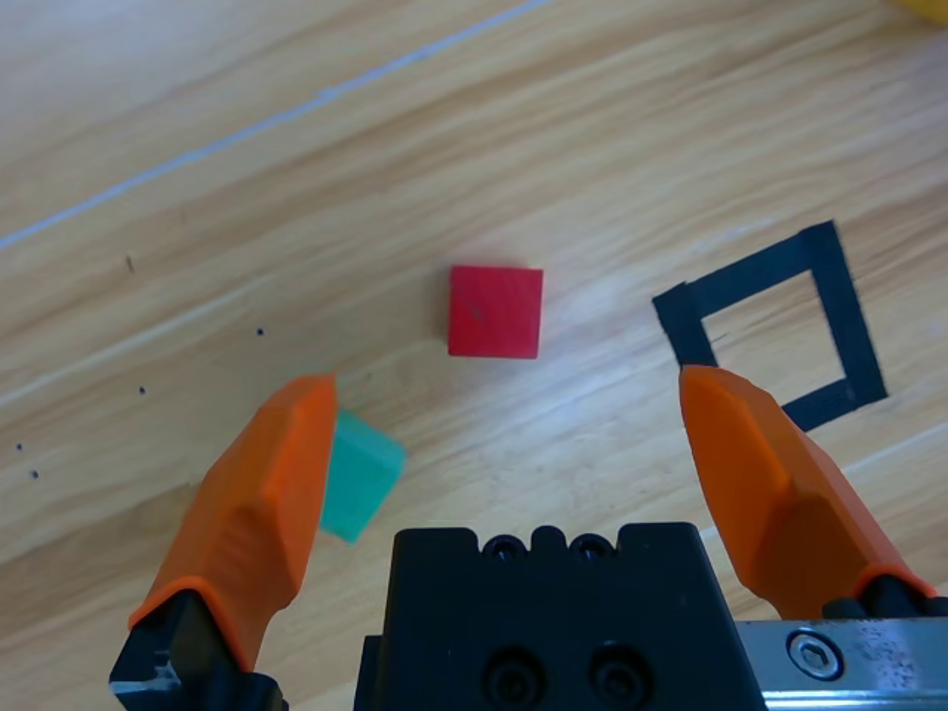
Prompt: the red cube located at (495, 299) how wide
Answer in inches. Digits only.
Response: 1.6

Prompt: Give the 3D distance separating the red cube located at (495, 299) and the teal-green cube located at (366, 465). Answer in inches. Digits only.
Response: 3.7

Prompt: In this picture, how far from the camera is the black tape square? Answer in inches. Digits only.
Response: 11.8

